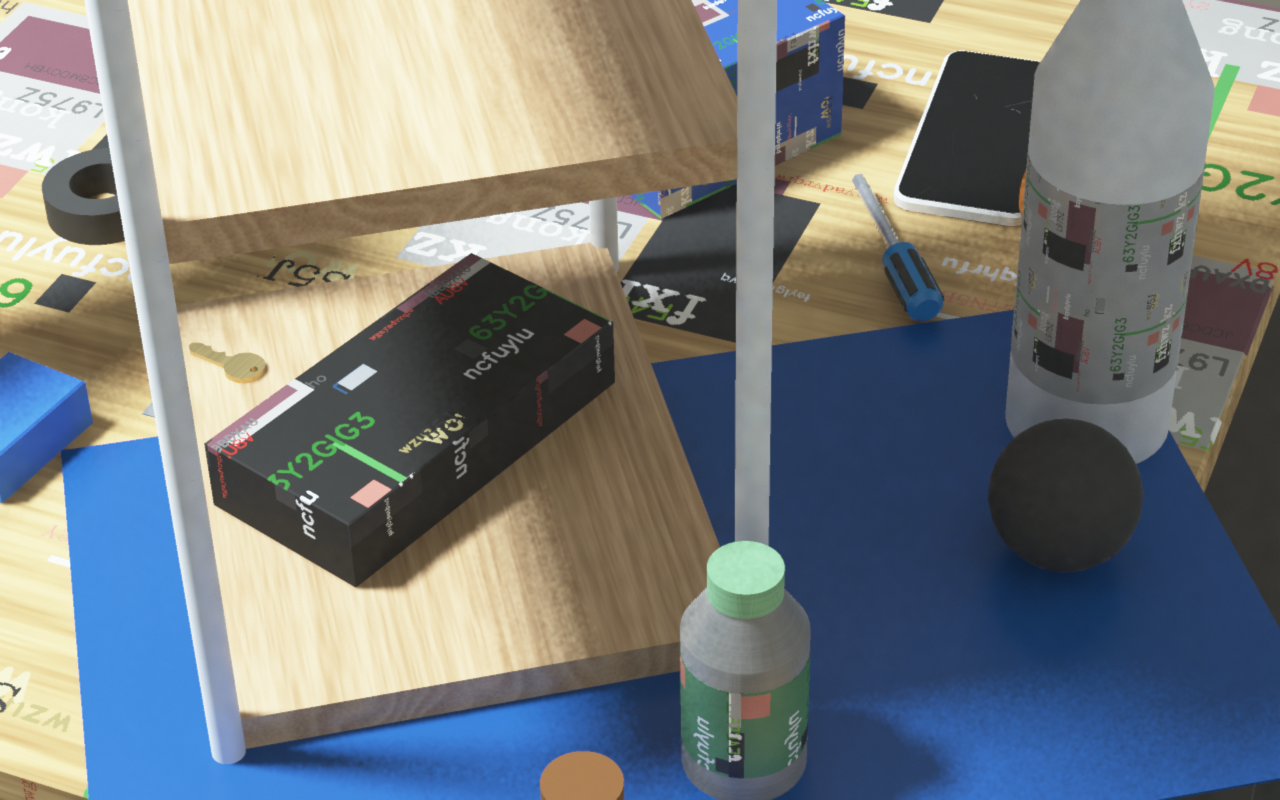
the phone at [972, 141] or the ball at [1065, 495] in front: the ball
distance the phone at [972, 141] to the ball at [1065, 495]: 0.34 meters
distance from camera to the box at [410, 417]: 1.23 meters
the screwdriver at [902, 263] depth estimate: 1.37 meters
pixel [883, 501] depth estimate: 1.26 meters
camera range to pixel [1105, 413]: 1.25 meters
range to pixel [1107, 473]: 1.18 meters
camera depth of pixel [700, 493]: 1.27 meters
